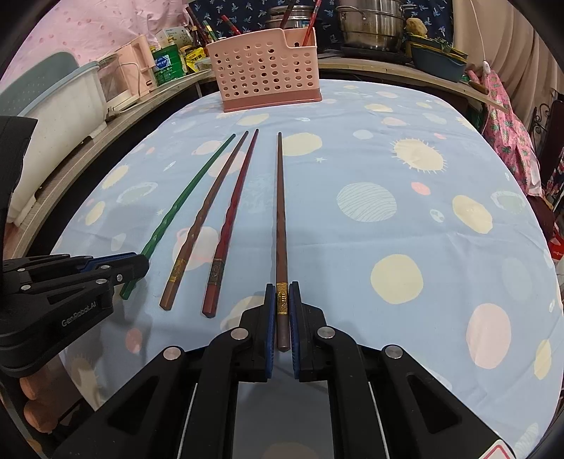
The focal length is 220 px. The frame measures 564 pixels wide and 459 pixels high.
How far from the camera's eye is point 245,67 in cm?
28.5

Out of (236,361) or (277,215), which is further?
(277,215)

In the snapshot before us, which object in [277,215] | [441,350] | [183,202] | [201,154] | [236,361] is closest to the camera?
[236,361]

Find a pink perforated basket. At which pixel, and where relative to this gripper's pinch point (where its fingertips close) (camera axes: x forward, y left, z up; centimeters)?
[264,77], offset (17.0, 3.3, 30.8)

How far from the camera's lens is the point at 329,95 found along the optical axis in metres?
0.35

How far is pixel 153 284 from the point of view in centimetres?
14.6

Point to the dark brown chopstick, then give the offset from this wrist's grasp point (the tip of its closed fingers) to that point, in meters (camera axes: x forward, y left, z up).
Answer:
[280,211], offset (0.041, 0.004, 0.056)

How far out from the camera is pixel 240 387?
97 millimetres

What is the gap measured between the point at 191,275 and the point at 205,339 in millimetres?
49

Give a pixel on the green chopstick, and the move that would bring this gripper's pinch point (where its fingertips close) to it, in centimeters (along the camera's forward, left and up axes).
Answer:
(180, 201), offset (7.1, 10.4, 7.3)

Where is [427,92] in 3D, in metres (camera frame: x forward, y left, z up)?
(0.501, -0.494, 0.495)

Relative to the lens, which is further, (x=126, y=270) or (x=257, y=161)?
(x=257, y=161)

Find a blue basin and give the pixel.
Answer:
[437,59]

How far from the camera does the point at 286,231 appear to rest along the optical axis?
15.8 centimetres

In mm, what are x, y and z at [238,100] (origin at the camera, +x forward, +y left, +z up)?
(339, 83, 252)

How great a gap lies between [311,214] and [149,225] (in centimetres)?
15.7

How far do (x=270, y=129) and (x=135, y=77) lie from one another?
0.69 meters

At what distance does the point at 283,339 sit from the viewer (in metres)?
0.11

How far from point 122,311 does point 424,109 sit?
51.5 cm

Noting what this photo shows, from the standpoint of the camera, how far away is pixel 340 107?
297mm

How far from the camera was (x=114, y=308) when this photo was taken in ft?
0.44
